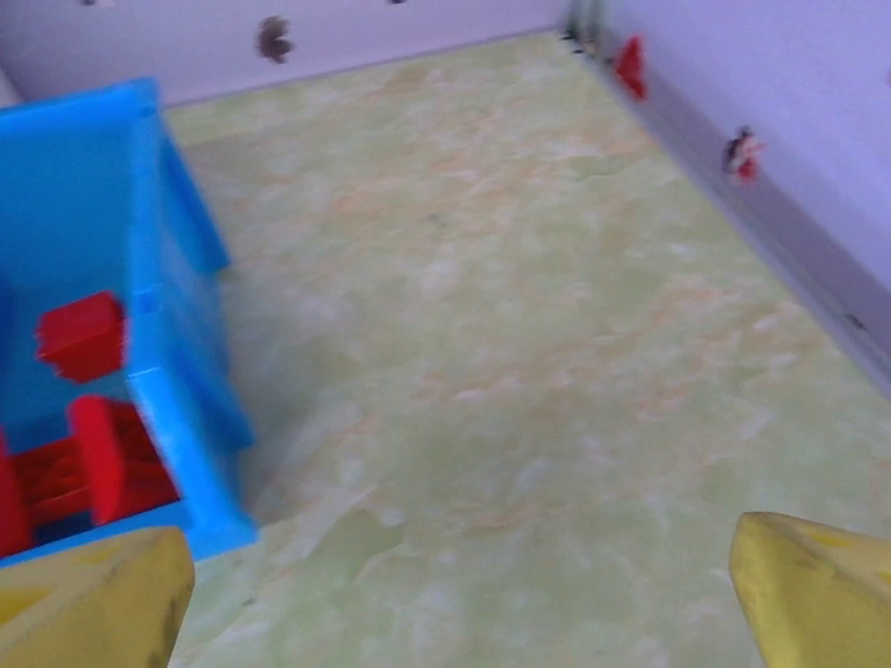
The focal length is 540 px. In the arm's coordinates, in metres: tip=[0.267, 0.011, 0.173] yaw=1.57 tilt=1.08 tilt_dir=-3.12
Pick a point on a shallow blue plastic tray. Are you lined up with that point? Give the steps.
Shallow blue plastic tray: at (103, 212)
Spot straight below the gripper: (485, 661)
Gap right in the picture: about -0.221 m
Gap up in the picture: about 0.239 m
Picture right, in the arm's axes = (cos(yaw), sin(yaw)) = (cos(1.57), sin(1.57)) = (0.001, 1.000)
Picture up, in the arm's axes = (-sin(yaw), cos(yaw)) = (-1.000, 0.001)
Move = gap right * picture right + gap up * picture up = -0.221 * (0.001, 1.000) + 0.239 * (-1.000, 0.001) = (-0.239, -0.221) m
Target = tip + move = (0.267, 0.011) + (-0.239, -0.221) = (0.028, -0.210) m
Distance to move = sqrt((-0.239)^2 + (-0.221)^2) = 0.326 m
Lined up (within 0.02 m)? 0.326 >= 0.02, so no
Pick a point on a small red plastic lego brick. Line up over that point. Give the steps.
Small red plastic lego brick: at (81, 333)
Spot straight below the gripper: (485, 661)
Gap right in the picture: about -0.208 m
Gap up in the picture: about 0.153 m
Picture right, in the arm's axes = (cos(yaw), sin(yaw)) = (cos(1.57), sin(1.57)) = (0.001, 1.000)
Picture up, in the arm's axes = (-sin(yaw), cos(yaw)) = (-1.000, 0.001)
Move = gap right * picture right + gap up * picture up = -0.208 * (0.001, 1.000) + 0.153 * (-1.000, 0.001) = (-0.153, -0.208) m
Target = tip + move = (0.267, 0.011) + (-0.153, -0.208) = (0.114, -0.197) m
Distance to move = sqrt((-0.153)^2 + (-0.208)^2) = 0.258 m
Lined up already (within 0.02 m)? 0.258 >= 0.02, so no
